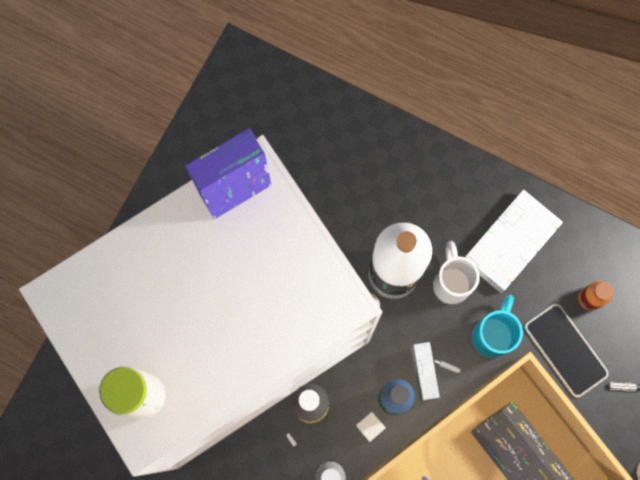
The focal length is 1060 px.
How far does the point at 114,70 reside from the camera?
9.241ft

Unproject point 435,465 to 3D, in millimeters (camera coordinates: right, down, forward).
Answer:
(197, 385, 1807)

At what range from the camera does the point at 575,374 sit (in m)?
1.830

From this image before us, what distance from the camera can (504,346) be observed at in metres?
1.844

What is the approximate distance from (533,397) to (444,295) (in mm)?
237

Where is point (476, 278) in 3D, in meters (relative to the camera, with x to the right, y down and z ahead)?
(0.262, 0.064, 1.774)

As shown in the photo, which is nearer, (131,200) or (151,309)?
(151,309)

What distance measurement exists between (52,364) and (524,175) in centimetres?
90.0

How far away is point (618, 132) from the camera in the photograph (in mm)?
2779

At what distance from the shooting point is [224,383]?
55.39 inches

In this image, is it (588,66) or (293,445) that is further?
(588,66)

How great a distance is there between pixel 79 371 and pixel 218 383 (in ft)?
0.611

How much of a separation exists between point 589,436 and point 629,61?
1.410 m

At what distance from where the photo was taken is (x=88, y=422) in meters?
1.826

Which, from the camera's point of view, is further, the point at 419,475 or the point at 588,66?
the point at 588,66

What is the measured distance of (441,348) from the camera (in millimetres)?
1848

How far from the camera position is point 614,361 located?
1.842 m

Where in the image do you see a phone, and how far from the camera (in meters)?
(566,350), 1.838 meters
